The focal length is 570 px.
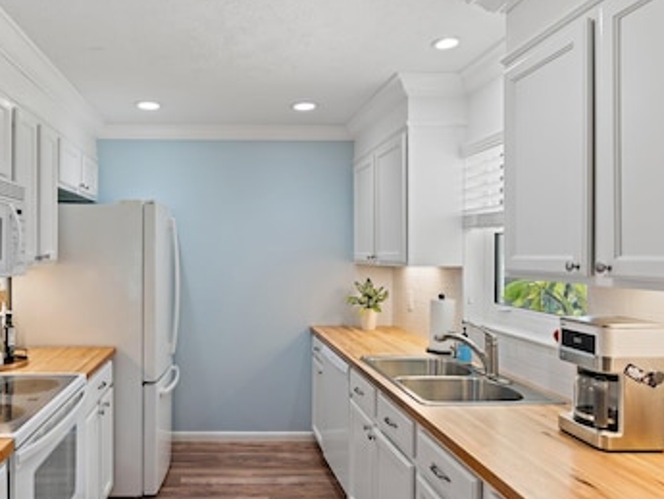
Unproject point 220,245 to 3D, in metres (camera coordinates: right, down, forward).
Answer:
(-0.91, -0.03, 4.43)

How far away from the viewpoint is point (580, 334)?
1870mm

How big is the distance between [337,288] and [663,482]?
3.15 meters

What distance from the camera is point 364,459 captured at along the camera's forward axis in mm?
2897

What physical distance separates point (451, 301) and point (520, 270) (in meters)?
1.35

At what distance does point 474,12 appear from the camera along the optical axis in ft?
8.21

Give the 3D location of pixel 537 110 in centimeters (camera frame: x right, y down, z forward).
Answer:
(65, -45, 200)

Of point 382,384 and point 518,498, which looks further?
point 382,384

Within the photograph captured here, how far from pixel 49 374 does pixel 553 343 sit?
220 centimetres

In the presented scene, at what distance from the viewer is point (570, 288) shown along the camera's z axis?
2.71 metres

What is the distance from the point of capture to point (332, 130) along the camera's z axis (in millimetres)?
4584

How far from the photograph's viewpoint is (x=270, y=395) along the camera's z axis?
14.7 feet

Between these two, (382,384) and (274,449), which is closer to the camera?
(382,384)

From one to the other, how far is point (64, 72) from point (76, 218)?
2.75ft

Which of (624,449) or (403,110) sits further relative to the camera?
(403,110)

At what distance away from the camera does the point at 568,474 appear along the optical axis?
62.8 inches

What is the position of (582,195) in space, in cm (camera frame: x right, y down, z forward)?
(71, -15, 179)

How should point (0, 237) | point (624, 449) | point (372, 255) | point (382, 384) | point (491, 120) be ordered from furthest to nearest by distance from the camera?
point (372, 255) → point (491, 120) → point (382, 384) → point (0, 237) → point (624, 449)

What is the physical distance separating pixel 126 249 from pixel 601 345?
249 centimetres

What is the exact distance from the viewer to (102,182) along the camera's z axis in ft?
14.0

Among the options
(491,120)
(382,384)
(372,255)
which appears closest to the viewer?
(382,384)

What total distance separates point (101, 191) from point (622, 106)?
367 cm

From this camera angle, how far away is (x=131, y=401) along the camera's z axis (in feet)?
10.7
